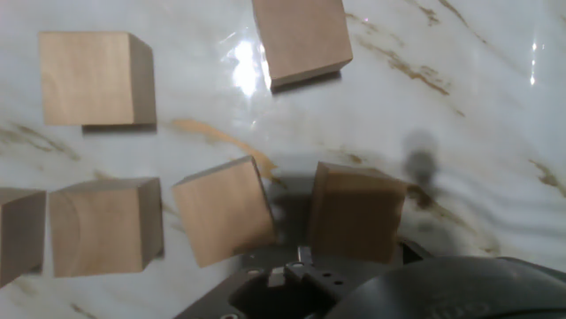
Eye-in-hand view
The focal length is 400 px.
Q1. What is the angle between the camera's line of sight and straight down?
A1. Roughly 5 deg.

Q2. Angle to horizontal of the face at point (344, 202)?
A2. Roughly 1 deg.

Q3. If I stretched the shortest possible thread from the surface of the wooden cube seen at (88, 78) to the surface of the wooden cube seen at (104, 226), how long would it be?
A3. Roughly 4.1 centimetres.

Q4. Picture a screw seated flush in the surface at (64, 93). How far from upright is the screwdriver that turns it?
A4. Roughly 1 deg.

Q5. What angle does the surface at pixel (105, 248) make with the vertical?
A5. Roughly 89 deg.

